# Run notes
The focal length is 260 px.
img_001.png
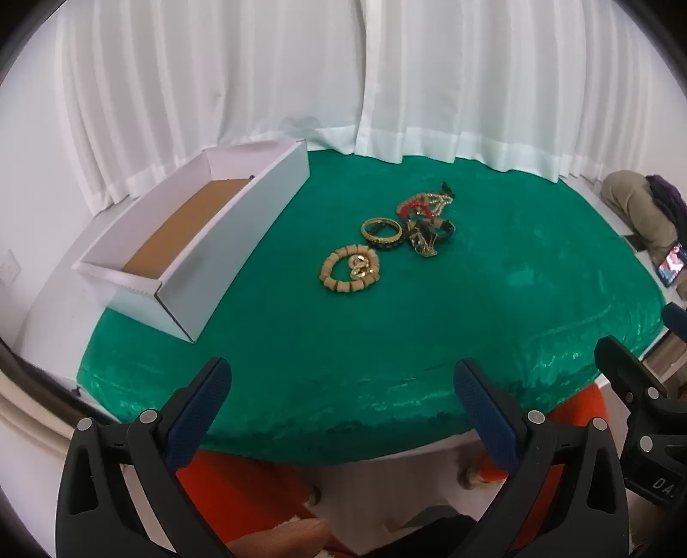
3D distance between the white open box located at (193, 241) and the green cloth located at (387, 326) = 0.265 m.
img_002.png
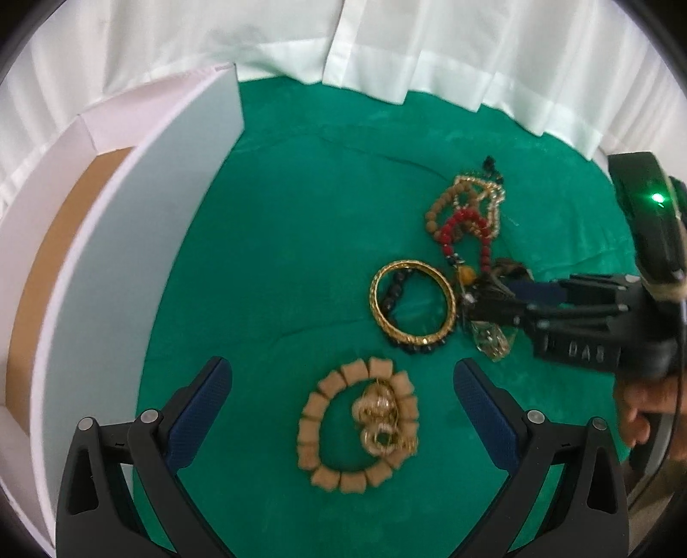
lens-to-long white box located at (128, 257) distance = 0.141 m.
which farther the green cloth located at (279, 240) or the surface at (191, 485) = The green cloth located at (279, 240).
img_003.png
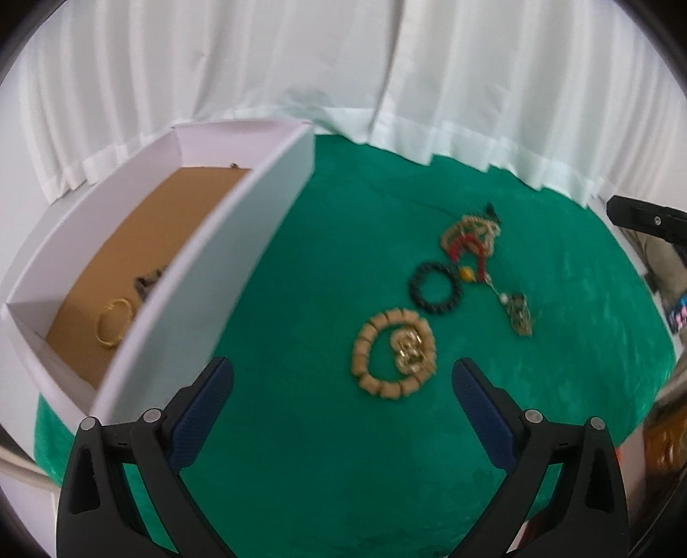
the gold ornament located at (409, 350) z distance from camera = 0.243 m.
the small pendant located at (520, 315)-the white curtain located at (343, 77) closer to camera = The small pendant.
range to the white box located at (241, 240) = 0.253 m.
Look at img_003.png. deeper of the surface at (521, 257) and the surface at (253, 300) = The surface at (521, 257).
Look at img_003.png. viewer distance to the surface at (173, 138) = 0.408 m.
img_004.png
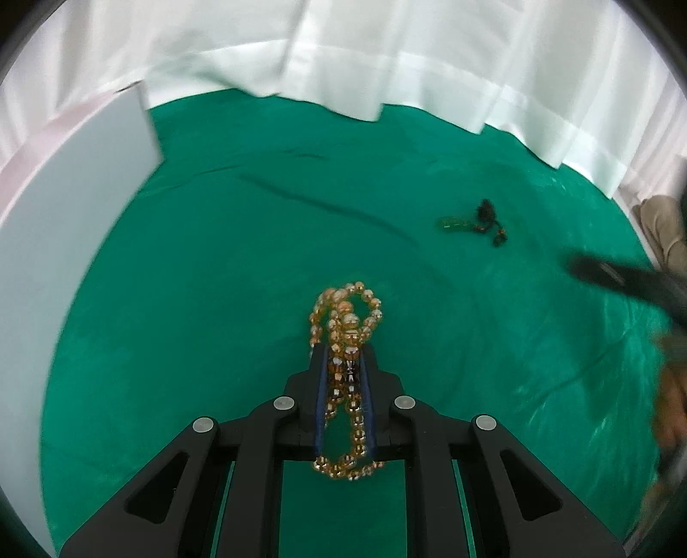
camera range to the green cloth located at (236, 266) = 0.163 m.
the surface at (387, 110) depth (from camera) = 0.304 m.
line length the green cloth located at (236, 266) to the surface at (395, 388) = 0.126 m.
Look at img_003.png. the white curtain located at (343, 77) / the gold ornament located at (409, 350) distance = 0.549 m.
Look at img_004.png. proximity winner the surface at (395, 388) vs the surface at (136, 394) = The surface at (395, 388).
